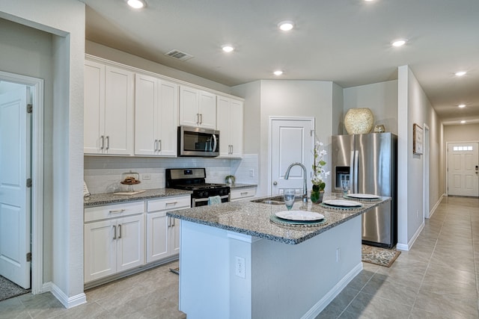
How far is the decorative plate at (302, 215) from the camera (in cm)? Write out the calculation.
Edge pixels: (275, 215), (323, 215)
Actual size ≈ 31.1 cm
Size in the image = 323 - 275 = 48 px
Focal length ≈ 280 px
Distance from the camera = focal length · actual size / size in the image = 280 · 31.1 / 48 = 181.4 cm
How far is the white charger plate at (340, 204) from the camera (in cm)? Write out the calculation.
Edge pixels: (323, 203), (361, 203)
Actual size ≈ 31.6 cm
Size in the image = 361 - 323 = 38 px
Distance from the camera = focal length · actual size / size in the image = 280 · 31.6 / 38 = 232.8 cm
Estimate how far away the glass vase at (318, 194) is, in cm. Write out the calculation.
Edge pixels: (318, 184), (316, 203)
Actual size ≈ 17.0 cm
Size in the image = √((318 - 316)² + (203 - 184)²) = 19 px
Distance from the camera = focal length · actual size / size in the image = 280 · 17.0 / 19 = 250.5 cm
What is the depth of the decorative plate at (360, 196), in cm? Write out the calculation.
Edge pixels: (345, 195), (380, 197)
Actual size ≈ 32.9 cm
Size in the image = √((380 - 345)² + (197 - 195)²) = 35 px
Distance from the camera = focal length · actual size / size in the image = 280 · 32.9 / 35 = 263.2 cm
